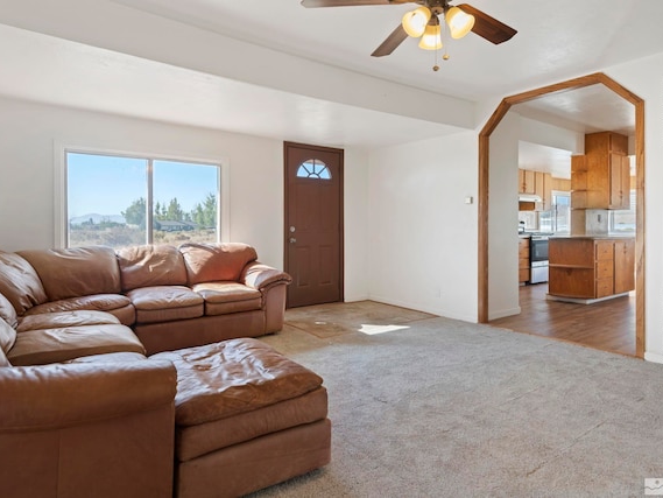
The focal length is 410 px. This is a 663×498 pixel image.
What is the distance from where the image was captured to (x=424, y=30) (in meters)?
2.23

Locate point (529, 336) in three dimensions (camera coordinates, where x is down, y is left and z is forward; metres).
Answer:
(0.87, -1.98, 4.03)

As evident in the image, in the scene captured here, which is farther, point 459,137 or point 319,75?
point 459,137

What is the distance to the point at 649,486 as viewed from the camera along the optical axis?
1.68 meters

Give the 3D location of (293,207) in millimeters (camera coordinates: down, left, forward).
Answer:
(-569, 517, 5571)

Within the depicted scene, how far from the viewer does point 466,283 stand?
4.77m

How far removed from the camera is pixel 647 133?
129 inches

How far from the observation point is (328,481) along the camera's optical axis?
5.78 feet

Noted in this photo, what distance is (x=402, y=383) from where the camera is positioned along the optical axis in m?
2.85

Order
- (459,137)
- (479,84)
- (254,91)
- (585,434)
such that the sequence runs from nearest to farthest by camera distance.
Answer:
1. (585,434)
2. (254,91)
3. (479,84)
4. (459,137)

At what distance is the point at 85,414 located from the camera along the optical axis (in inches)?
51.7

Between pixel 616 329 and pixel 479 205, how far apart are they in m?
1.94

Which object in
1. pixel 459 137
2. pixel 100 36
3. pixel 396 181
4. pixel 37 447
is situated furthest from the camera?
pixel 396 181

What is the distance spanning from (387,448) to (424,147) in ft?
13.4

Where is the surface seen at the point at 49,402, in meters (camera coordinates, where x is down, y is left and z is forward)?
(0.47, 0.85, 1.27)

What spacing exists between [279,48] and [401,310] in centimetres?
346

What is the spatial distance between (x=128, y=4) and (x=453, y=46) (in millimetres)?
2279

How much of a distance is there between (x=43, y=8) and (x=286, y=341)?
9.85 feet

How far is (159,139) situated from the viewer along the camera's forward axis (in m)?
4.59

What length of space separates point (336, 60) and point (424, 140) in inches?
83.5

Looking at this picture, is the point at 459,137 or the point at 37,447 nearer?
the point at 37,447

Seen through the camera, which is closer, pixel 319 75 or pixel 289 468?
pixel 289 468

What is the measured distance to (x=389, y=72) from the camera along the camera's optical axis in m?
3.76
